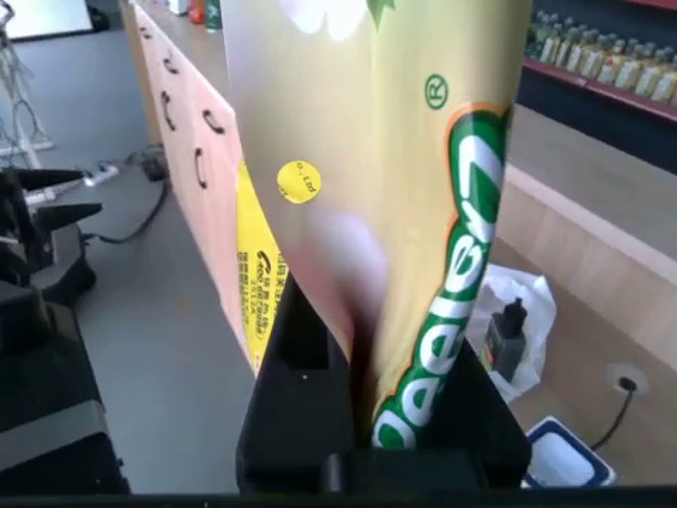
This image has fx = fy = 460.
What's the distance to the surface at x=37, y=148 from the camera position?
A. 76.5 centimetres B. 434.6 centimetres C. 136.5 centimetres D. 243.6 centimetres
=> D.
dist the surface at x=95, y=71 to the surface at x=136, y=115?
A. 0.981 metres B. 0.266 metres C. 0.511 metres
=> A.
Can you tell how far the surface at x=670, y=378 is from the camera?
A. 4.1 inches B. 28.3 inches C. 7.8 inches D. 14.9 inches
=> B.
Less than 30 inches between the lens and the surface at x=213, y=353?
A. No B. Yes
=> A.
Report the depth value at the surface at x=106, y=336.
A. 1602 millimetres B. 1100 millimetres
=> A.
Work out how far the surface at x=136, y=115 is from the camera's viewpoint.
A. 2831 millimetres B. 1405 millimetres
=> A.
